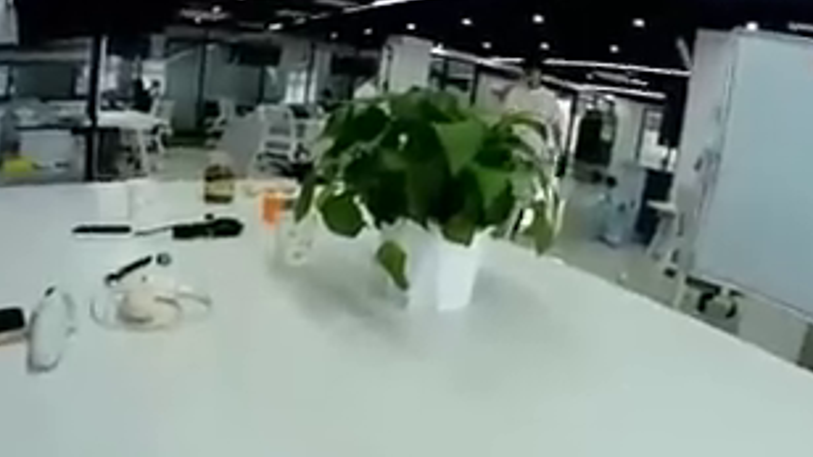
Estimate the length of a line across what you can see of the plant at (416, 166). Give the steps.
Actual size ≈ 33.2 cm
Opposite edges: (317, 158), (554, 177)
Size in the image = √((554 - 317)² + (177 - 158)²) = 238 px
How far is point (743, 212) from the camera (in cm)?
107.4
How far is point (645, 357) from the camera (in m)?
0.735
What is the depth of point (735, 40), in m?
1.028
